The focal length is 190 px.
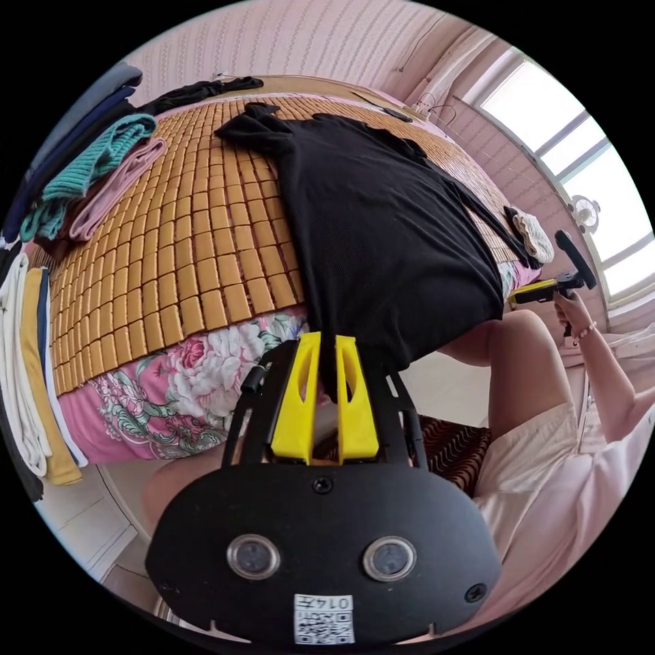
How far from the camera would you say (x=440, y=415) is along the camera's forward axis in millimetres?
1188

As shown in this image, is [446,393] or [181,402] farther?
[446,393]

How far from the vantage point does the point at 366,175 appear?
0.30 m

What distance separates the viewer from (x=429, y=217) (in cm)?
31.9

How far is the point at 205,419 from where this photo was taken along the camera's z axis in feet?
0.60

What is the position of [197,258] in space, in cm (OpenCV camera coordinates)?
(-16.8, -9.6, 19.7)

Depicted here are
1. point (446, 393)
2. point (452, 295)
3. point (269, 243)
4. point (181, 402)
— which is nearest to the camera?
point (181, 402)

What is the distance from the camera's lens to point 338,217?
25.6 cm

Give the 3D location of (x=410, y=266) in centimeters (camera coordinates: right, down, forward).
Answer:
(12.4, -10.7, 27.2)

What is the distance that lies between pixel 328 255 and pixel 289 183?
15.4 cm

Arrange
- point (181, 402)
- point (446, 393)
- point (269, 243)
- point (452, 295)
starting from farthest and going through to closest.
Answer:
point (446, 393)
point (452, 295)
point (269, 243)
point (181, 402)

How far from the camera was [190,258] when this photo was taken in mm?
194

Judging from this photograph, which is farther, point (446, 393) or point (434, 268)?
point (446, 393)

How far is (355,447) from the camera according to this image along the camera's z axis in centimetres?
6.2

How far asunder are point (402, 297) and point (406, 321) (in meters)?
0.03

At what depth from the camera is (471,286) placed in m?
0.32

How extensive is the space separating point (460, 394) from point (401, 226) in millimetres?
1506

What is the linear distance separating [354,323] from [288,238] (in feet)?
0.48

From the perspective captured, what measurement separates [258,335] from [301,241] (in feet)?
0.43

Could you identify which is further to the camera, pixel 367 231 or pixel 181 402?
pixel 367 231

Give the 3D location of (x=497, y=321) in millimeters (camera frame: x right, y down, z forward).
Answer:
(414, -35, 367)

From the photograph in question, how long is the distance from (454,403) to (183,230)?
5.591ft

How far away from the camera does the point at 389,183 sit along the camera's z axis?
313 millimetres
